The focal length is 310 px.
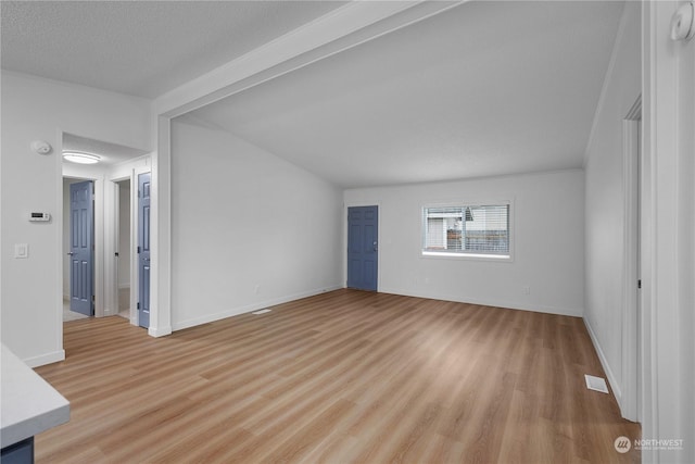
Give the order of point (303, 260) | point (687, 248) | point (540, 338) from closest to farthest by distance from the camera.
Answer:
point (687, 248), point (540, 338), point (303, 260)

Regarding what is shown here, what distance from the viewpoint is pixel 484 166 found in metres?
5.12

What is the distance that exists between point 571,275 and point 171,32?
6.11m

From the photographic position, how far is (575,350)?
3.47m

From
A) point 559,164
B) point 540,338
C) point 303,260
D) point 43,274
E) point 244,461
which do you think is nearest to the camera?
point 244,461

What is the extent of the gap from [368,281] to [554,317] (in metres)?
3.63

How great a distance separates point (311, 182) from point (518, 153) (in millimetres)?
3838

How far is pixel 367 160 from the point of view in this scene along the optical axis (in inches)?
210

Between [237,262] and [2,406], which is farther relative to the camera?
[237,262]

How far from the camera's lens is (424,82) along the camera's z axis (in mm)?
3045

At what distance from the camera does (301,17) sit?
2381 mm

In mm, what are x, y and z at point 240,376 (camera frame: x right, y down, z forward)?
(-985, 1329, 2826)

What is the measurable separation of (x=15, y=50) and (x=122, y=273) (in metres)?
5.88

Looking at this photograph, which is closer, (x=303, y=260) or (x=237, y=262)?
(x=237, y=262)

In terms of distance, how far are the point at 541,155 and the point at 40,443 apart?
19.4 ft

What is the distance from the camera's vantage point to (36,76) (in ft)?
9.98

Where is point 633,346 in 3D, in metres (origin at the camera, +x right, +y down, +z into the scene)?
(2.00, 0.80, 2.14)

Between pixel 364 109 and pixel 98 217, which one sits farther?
pixel 98 217

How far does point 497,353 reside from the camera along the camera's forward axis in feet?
11.2

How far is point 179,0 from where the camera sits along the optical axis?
84.3 inches

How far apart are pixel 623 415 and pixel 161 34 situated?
4583mm

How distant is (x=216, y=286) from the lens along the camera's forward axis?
4.61 meters

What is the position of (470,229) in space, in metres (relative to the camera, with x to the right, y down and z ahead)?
(2.44, -0.04, 6.07)
